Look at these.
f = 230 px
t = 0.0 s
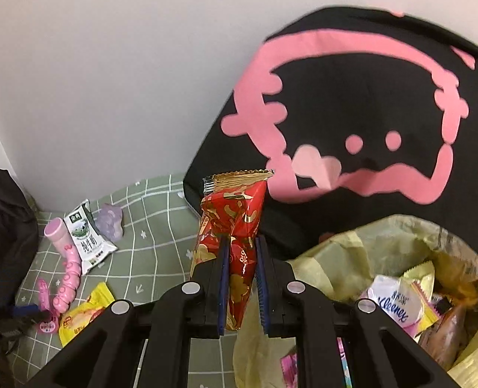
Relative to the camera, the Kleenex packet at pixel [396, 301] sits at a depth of 14.6 cm.
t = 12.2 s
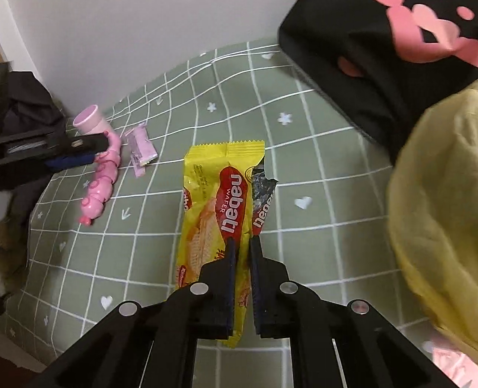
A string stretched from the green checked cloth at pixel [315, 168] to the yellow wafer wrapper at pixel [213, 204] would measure 13.0 cm.
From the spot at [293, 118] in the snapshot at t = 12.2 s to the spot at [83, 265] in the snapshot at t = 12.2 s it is 28.1 cm.
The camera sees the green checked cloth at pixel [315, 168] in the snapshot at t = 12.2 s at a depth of 22.1 cm.
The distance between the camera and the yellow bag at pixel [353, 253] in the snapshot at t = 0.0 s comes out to 17.7 cm.
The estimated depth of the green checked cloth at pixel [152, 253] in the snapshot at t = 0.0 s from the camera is 33.7 cm.
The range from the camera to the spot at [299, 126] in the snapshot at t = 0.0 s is 24.2 cm.
